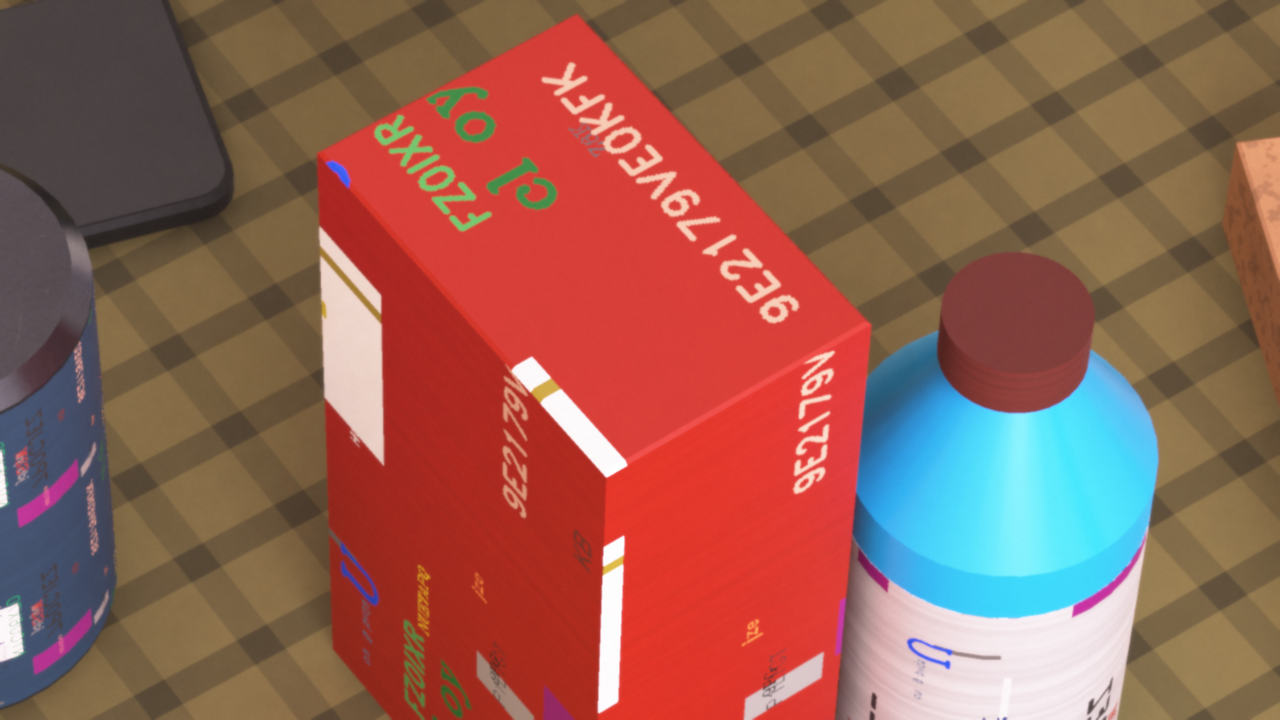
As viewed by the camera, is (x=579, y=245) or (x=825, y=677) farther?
(x=825, y=677)

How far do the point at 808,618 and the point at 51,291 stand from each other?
16.7 cm

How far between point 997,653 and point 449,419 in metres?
0.125

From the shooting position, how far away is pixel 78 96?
4.325 ft

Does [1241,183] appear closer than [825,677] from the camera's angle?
No

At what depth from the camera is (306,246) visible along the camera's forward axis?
4.277 feet

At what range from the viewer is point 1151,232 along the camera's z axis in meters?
1.312

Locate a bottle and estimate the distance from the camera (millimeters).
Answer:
[997, 511], 1124 millimeters

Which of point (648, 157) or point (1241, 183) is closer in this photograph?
point (648, 157)

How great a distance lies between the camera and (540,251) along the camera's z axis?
42.80 inches

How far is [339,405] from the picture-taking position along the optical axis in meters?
1.158

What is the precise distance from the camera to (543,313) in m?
1.078

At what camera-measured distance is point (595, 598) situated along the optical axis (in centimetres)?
109.0

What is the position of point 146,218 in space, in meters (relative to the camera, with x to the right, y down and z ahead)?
(-0.112, -0.032, 1.299)

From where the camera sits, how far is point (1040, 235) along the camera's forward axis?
4.301 ft

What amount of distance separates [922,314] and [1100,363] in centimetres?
15.8

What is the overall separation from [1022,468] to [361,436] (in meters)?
0.136

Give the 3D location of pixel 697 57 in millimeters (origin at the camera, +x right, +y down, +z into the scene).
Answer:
(14, -71, 1341)
